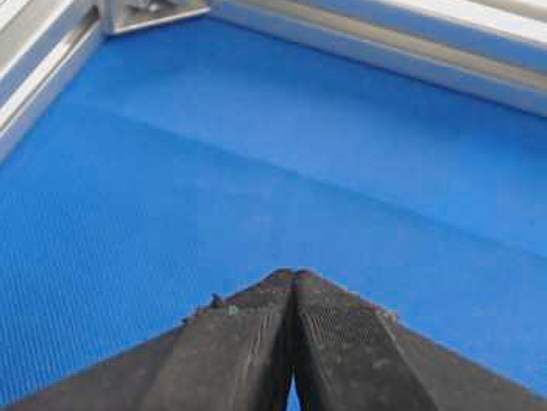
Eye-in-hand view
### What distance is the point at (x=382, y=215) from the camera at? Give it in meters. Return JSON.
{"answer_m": 0.280}

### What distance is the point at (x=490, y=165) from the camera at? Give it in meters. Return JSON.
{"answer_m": 0.296}

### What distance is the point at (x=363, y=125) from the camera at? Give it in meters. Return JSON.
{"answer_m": 0.305}

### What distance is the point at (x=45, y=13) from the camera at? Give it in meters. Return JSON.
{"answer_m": 0.294}

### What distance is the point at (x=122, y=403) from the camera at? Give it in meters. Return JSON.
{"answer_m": 0.086}

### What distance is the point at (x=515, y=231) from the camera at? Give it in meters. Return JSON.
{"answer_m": 0.279}

